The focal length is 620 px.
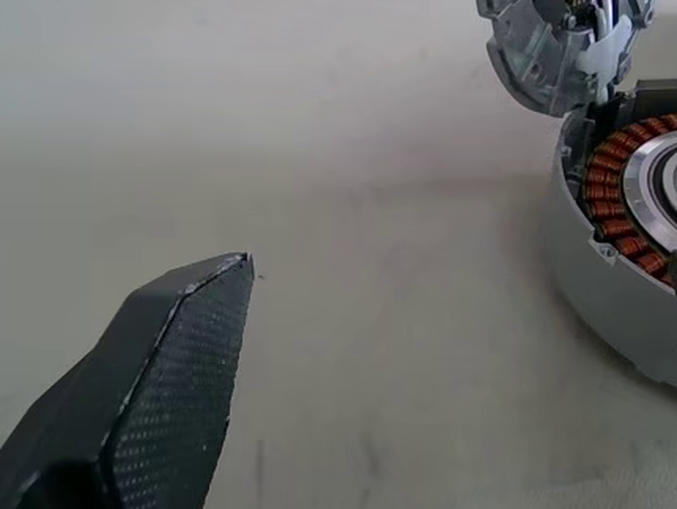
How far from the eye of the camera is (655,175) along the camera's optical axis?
118 millimetres

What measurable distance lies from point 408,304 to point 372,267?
13 mm

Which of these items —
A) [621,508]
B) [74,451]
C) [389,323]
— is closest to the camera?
[74,451]

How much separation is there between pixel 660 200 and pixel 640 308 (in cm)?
3.0

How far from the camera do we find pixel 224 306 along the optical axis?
8.4cm

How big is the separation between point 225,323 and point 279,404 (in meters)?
0.031

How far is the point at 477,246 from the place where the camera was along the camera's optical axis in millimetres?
134

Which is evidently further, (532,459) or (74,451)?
(532,459)

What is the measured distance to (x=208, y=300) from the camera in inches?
3.11

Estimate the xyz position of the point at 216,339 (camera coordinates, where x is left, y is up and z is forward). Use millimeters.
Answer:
(15, -11, 81)

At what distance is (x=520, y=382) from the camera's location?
0.363 feet

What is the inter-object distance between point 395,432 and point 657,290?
48 millimetres

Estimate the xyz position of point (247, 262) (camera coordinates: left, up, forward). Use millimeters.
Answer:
(13, -1, 93)

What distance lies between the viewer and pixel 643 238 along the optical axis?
10.6 cm

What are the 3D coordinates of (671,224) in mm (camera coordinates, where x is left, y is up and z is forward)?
(-60, 5, 106)

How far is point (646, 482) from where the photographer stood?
0.090 metres

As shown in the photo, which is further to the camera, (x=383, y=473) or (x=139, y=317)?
(x=383, y=473)

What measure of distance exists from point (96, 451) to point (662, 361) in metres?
0.082

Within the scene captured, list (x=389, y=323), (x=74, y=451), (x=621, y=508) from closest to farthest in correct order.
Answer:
(x=74, y=451) → (x=621, y=508) → (x=389, y=323)

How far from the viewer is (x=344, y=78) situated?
183 mm

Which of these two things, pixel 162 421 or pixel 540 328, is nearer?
pixel 162 421

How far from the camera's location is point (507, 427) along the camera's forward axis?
0.104 meters
